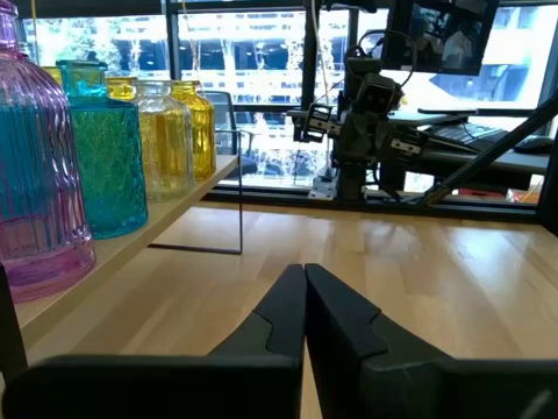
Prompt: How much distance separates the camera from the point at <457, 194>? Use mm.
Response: I'd estimate 801 millimeters.

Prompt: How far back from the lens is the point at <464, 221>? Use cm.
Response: 70.4 centimeters, roughly.

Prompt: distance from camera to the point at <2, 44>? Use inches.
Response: 8.0 inches or so.

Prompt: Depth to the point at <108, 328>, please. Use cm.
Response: The camera is 37.9 centimeters from the point at <108, 328>.

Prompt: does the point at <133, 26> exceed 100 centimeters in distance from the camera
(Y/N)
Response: Y

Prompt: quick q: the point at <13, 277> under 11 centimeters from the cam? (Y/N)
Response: N

